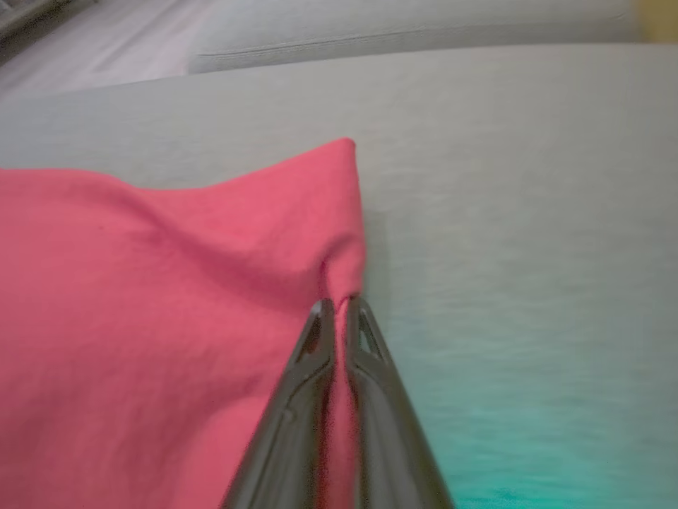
point (94, 30) distance to camera (inches): 78
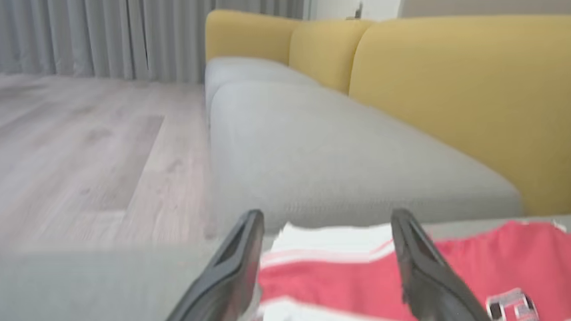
the pale wooden floor at (32, 154) distance to camera (inches): 55
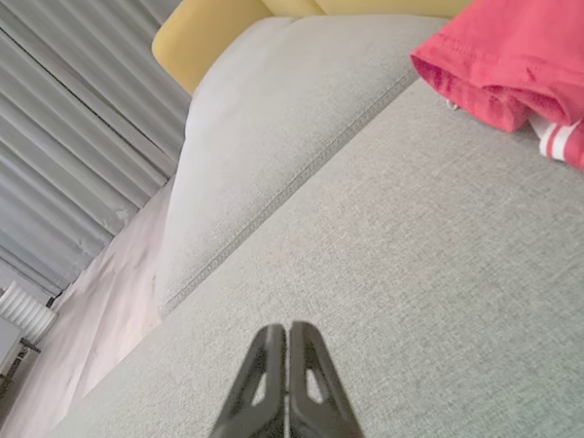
point (122, 325) distance to camera (inches): 81
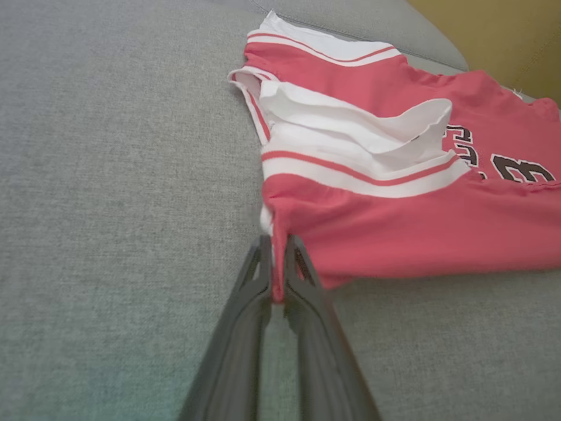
the white sleeve at (360, 138) distance to camera (inches): 7
